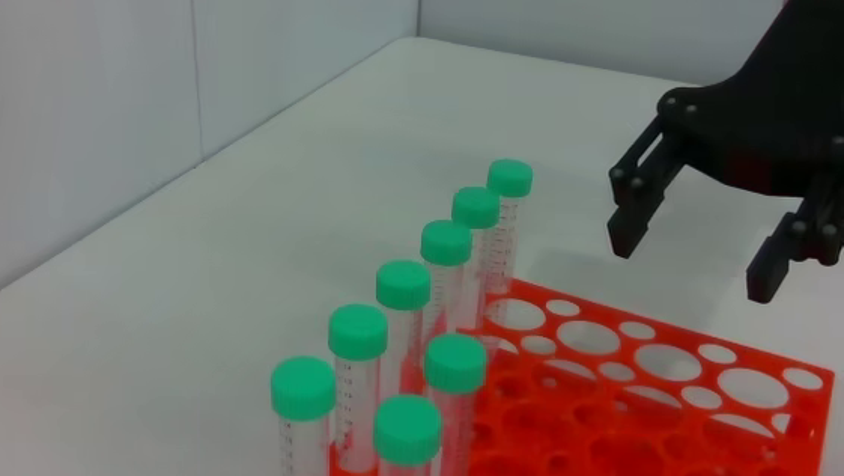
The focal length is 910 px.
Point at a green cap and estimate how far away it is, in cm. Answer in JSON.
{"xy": [408, 419], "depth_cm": 27.1}
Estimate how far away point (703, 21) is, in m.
0.829
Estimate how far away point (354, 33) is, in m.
0.840
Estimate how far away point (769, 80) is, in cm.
38.0
